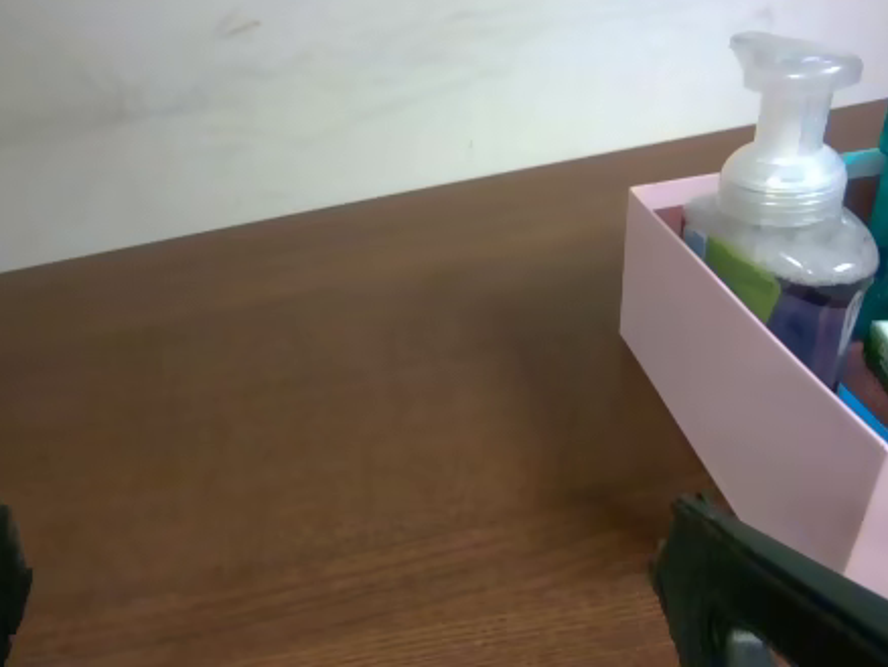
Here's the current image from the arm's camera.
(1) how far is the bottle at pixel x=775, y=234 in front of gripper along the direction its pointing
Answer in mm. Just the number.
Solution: 175
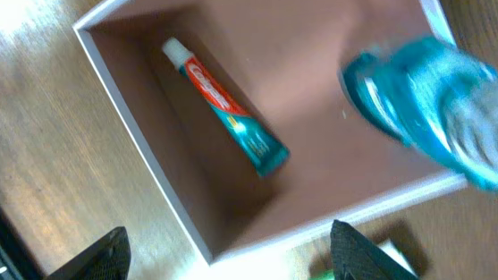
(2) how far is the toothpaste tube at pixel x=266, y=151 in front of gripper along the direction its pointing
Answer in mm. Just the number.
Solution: 165
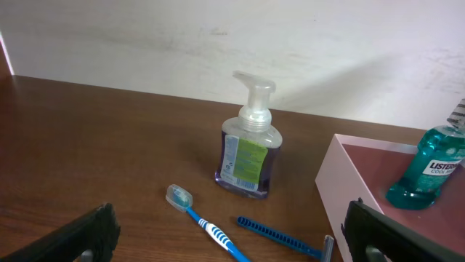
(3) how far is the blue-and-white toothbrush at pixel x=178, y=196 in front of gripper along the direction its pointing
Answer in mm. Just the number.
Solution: 163
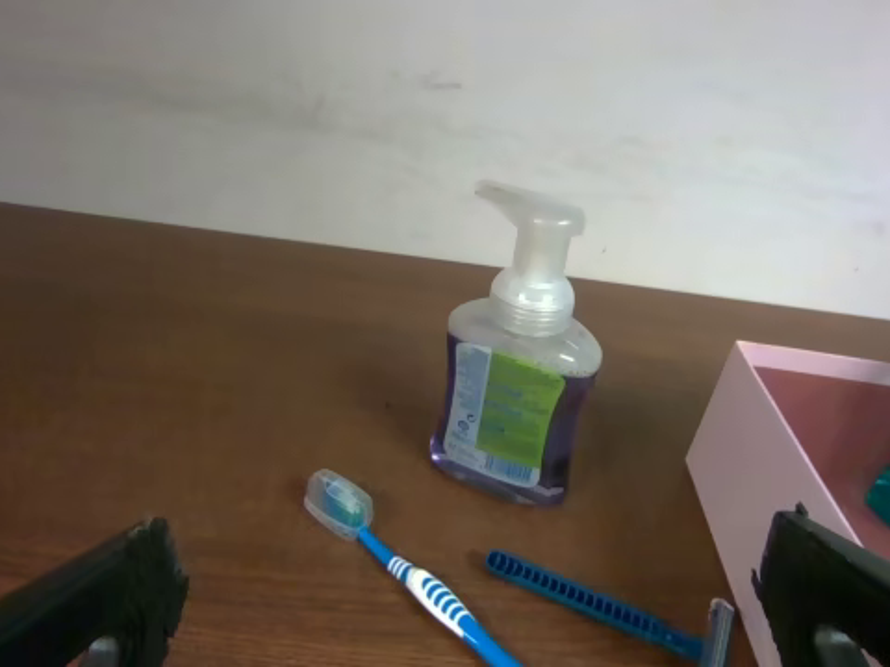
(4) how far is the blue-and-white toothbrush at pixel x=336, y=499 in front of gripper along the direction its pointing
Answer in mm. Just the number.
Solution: 163
